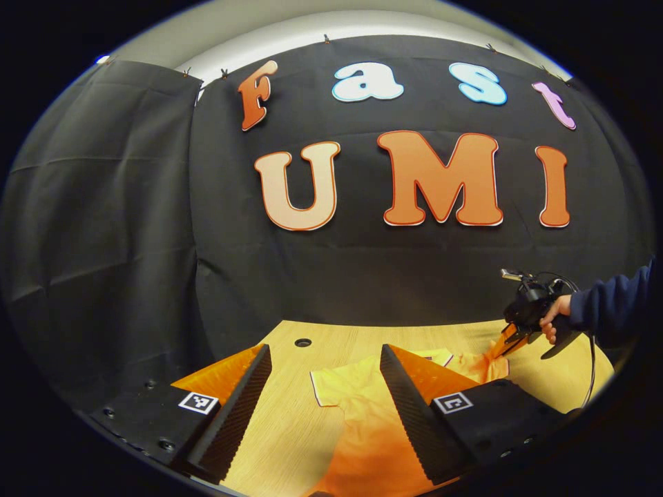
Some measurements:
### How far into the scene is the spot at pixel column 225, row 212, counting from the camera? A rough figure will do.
30 inches

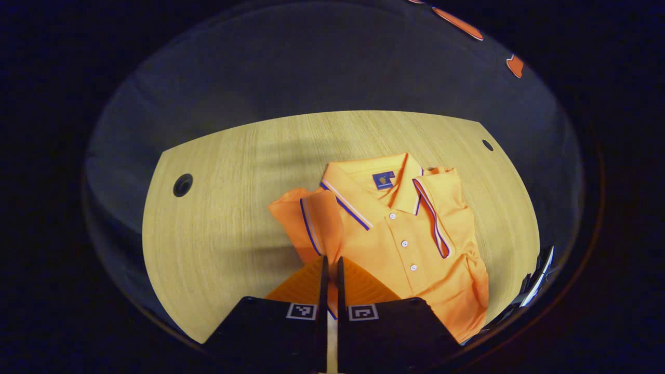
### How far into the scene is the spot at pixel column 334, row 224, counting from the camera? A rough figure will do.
6 inches

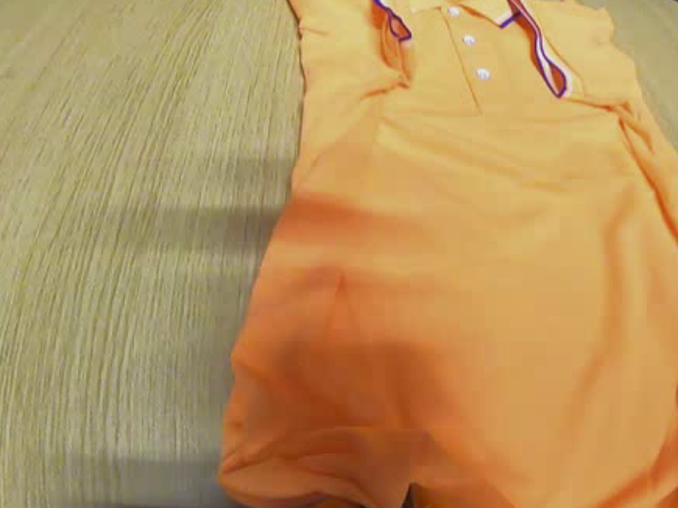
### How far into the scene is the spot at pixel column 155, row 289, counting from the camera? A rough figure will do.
9 inches

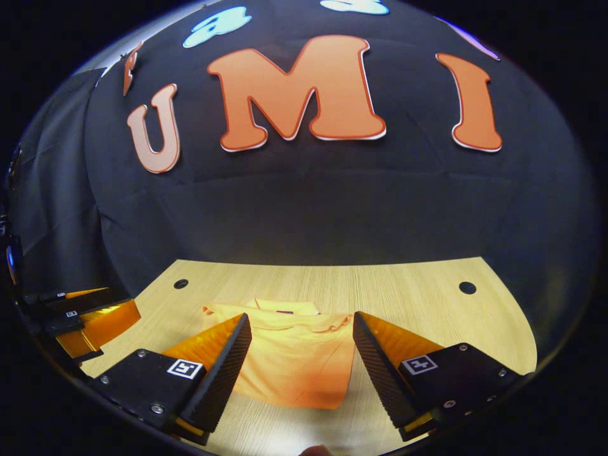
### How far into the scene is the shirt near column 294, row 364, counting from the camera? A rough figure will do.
11 inches

